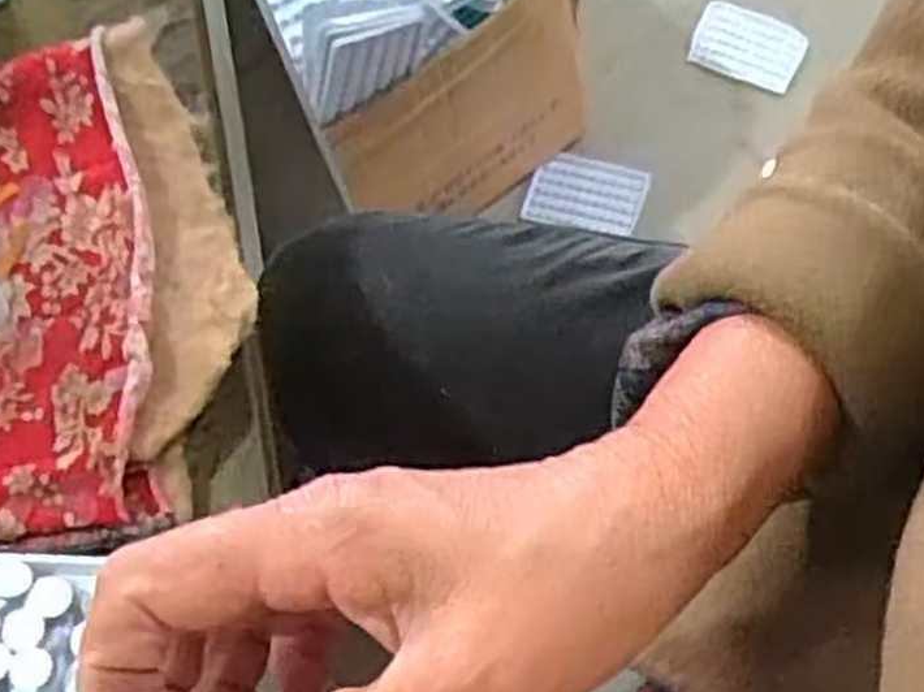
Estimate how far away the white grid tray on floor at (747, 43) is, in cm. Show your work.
Edge pixels: (693, 28), (801, 67)
Real size ~ 13.8 cm
Apparent size = sqrt((801 - 693)**2 + (67 - 28)**2) = 115 px
Focal length ~ 1010 px
Distance from the camera = focal length * real size / apparent size = 1010 * 13.8 / 115 = 121.2 cm
